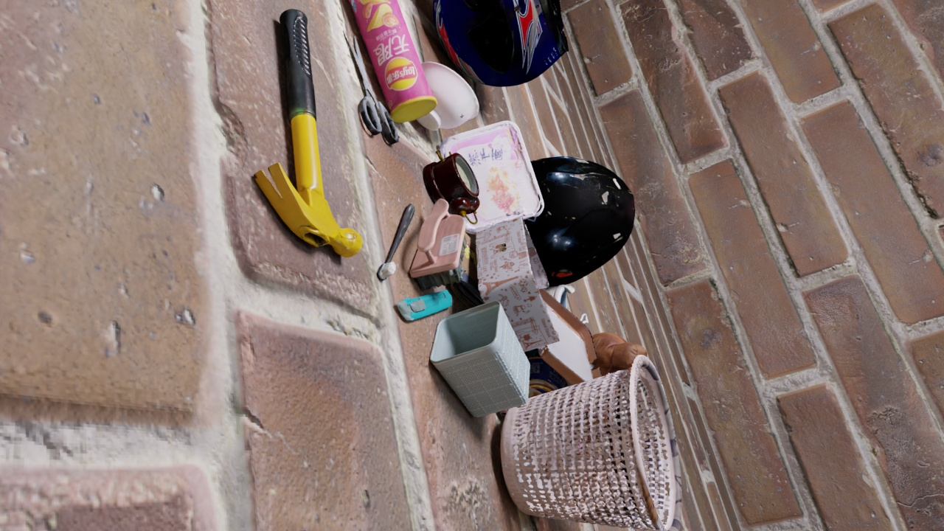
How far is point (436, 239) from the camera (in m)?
0.867
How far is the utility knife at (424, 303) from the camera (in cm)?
85.1
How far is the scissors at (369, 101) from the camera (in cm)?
93.0
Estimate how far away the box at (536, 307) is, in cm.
100.6
